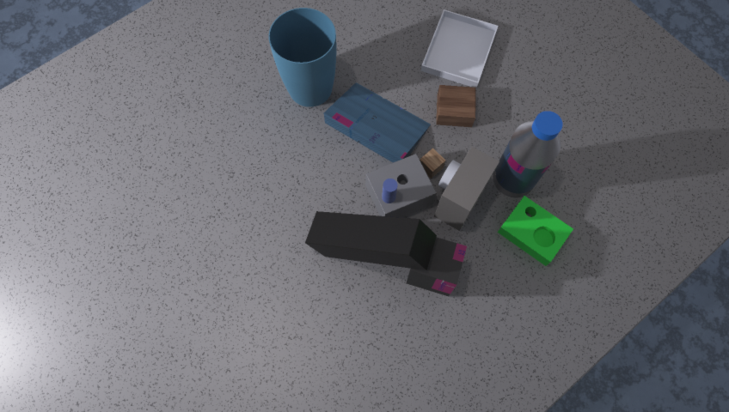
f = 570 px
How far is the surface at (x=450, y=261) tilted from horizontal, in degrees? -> 0 deg
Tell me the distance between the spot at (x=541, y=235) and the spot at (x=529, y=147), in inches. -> 5 in
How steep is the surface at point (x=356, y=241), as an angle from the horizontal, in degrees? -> 32 deg
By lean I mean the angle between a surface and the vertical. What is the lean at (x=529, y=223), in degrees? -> 90 deg
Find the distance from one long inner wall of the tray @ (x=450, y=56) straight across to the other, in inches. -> 3 in
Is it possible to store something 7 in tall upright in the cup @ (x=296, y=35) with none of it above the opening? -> No
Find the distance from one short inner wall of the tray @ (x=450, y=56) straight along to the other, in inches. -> 4 in
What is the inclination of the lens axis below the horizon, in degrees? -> 69 deg
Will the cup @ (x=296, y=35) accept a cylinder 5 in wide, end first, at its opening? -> No
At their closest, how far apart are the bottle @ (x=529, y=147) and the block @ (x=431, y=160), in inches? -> 3 in
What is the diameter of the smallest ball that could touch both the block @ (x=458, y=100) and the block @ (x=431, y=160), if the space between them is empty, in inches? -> 2 in
